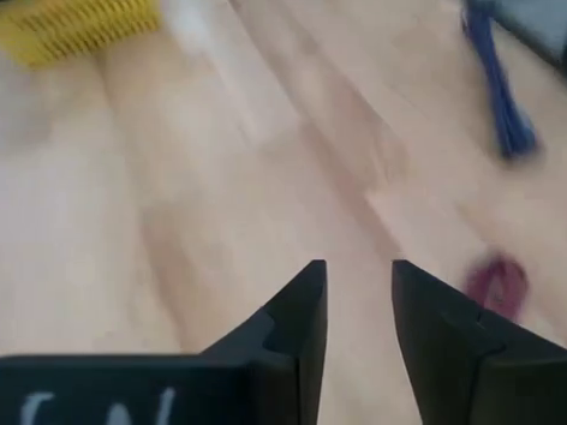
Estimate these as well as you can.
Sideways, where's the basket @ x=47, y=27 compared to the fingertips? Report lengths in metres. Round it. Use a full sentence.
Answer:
I need to move sideways to line up with the basket @ x=47, y=27, and the move is 0.25 m to the left.
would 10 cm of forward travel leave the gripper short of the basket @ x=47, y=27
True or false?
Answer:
True
